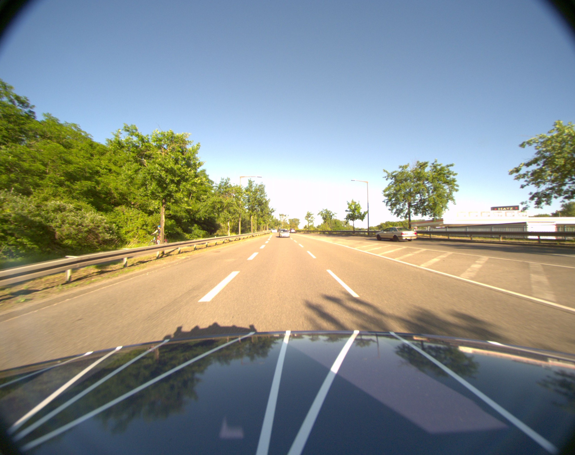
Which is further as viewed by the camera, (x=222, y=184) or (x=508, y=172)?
(x=222, y=184)

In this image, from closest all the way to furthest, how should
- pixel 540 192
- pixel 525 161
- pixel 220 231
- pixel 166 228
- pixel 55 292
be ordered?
pixel 55 292 < pixel 525 161 < pixel 540 192 < pixel 166 228 < pixel 220 231

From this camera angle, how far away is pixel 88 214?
11916 mm

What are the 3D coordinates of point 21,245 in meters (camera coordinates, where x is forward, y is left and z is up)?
(9.44, 12.47, -0.73)

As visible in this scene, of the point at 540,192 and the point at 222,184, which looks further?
the point at 222,184

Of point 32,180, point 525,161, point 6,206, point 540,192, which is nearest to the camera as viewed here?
point 6,206

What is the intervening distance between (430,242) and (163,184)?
2078cm

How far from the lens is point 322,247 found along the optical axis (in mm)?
16066

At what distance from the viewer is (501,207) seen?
33.1 meters

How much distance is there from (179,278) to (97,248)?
9586 mm

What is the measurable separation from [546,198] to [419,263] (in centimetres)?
1217

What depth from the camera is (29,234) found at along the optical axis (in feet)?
29.2

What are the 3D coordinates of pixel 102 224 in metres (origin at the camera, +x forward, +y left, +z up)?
(11.94, 11.01, 0.31)

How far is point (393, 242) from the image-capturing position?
19133 millimetres

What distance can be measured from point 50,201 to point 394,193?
2922cm

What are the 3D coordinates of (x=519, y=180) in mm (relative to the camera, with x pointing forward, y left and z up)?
(14260, -16307, 3451)

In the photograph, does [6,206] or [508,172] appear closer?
[6,206]

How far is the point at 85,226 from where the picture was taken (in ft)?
35.7

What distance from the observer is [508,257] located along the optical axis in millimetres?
9277

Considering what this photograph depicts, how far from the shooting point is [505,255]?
9.85 meters

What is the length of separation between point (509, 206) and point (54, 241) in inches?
2086

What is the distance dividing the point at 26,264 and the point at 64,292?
672cm

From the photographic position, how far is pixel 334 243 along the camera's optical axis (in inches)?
767
